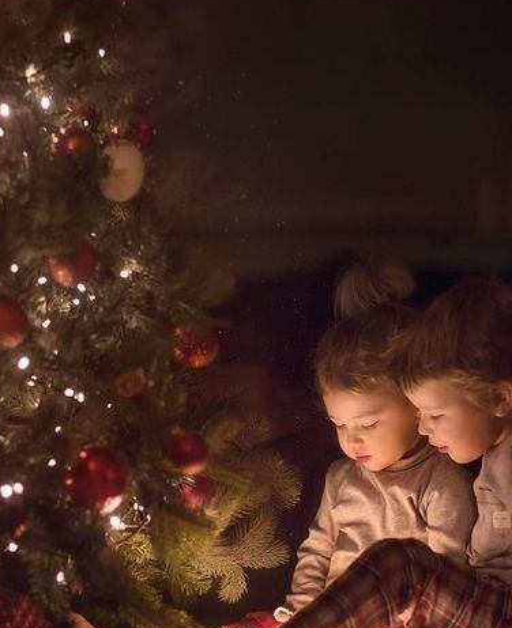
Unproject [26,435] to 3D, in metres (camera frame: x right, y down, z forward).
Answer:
(-0.35, 0.19, 2.00)

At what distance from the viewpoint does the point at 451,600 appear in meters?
2.00

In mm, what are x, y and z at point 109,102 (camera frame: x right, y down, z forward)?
(-231, -335, 2028)

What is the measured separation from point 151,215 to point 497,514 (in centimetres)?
74

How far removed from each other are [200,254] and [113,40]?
0.38 meters

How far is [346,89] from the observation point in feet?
8.37

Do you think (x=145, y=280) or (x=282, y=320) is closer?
(x=145, y=280)

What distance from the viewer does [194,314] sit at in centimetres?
212

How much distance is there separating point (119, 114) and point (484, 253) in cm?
80

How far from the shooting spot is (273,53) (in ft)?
8.34

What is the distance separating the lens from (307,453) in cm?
247

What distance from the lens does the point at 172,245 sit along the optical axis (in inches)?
84.6

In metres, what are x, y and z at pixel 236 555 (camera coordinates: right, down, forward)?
(-0.04, 0.42, 2.30)

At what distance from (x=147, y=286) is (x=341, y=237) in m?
0.56

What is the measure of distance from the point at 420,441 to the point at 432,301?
0.25 meters

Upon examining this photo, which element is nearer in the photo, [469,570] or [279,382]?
[469,570]

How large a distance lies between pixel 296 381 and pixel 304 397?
3 cm

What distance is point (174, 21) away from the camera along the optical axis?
2.51m

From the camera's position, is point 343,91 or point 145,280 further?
point 343,91

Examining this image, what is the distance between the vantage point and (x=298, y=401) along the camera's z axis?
8.06 ft

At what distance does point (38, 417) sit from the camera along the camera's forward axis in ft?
6.60
